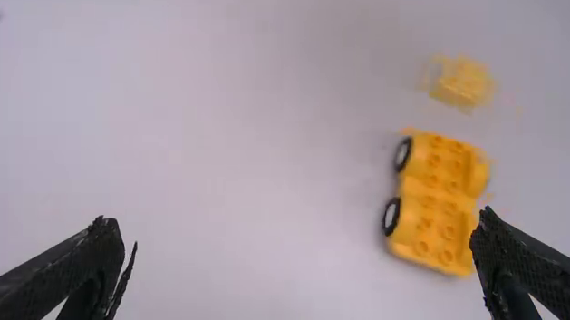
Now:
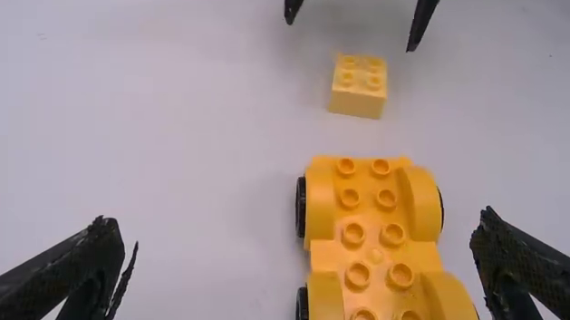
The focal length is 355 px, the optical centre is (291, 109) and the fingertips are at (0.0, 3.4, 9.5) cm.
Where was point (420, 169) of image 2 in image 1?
[483, 156]
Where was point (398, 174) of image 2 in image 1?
[467, 155]
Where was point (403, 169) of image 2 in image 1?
[470, 153]
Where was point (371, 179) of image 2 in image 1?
[450, 153]
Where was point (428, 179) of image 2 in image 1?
[485, 164]
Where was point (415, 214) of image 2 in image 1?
[471, 181]
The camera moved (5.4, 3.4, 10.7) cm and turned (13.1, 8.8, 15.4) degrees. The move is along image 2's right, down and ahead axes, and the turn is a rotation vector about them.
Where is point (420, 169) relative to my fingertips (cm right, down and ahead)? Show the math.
Same point in image 1: (483, 156)
Lens distortion: small
Corrected for the turn = (483, 156) rotated by (-13.1, -8.8, -15.4) degrees = (440, 190)
Disparity in y = 190 - 169 = 21 px
Pixels from centre = 190 - 109 = 81 px
Depth = (focal length * move down - pixels from centre * move ahead) / disparity = (355 * 3.4 - 81 * 10.7) / 21 = (1207 - 866.7) / 21 = 340.3 / 21 = 16.2 cm
Right of the camera = (x - centre x) * depth / focal length = (420 - 291) * 16.2 / 355 = 5.9 cm
Down from the camera = (y - centre y) * depth / focal length = (169 - 109) * 16.2 / 355 = 2.7 cm
From the fingertips = (right, down, depth) - fingertips = (5.9, 2.7, 16.2) - (0.0, 3.4, 9.5) = (5.9, -0.7, 6.7) cm
Between the fingers? no
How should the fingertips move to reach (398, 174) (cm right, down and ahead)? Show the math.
Same point in image 1: (467, 155)
Lens distortion: small
Corrected for the turn = (467, 155) rotated by (-13.1, -8.8, -15.4) degrees = (426, 193)
Disparity in x = 426 - 398 = 28 px
Pixels from centre = 426 - 291 = 135 px
Depth = (focal length * move right - pixels from centre * move ahead) / disparity = (355 * 5.4 - 135 * 10.7) / 28 = (1917 - 1444.5) / 28 = 472.5 / 28 = 16.9 cm
Right of the camera = (x - centre x) * depth / focal length = (398 - 291) * 16.9 / 355 = 5.1 cm
Down from the camera = (y - centre y) * depth / focal length = (174 - 109) * 16.9 / 355 = 3.1 cm
From the fingertips = (right, down, depth) - fingertips = (5.1, 3.1, 16.9) - (0.0, 3.4, 9.5) = (5.1, -0.3, 7.4) cm
Between the fingers? no
